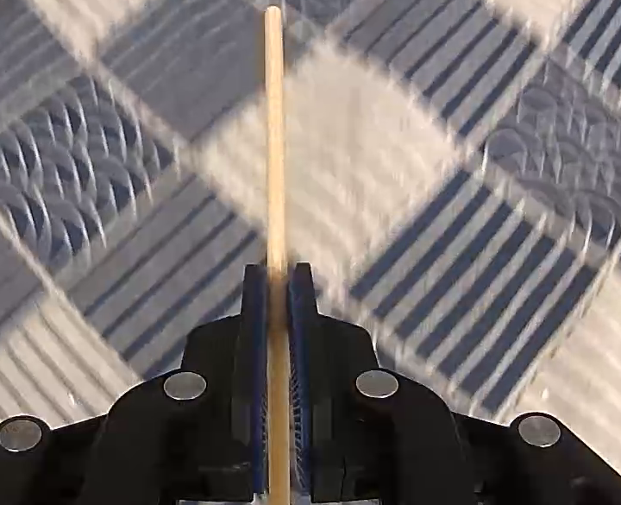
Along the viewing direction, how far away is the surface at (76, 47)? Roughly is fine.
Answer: 21 centimeters
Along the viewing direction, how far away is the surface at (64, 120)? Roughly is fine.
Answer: 20 centimeters
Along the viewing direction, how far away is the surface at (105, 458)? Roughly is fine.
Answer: 7 centimeters
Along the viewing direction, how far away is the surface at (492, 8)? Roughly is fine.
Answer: 21 centimeters
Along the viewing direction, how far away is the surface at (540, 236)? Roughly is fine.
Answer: 19 centimeters
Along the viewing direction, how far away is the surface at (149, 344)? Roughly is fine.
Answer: 18 centimeters
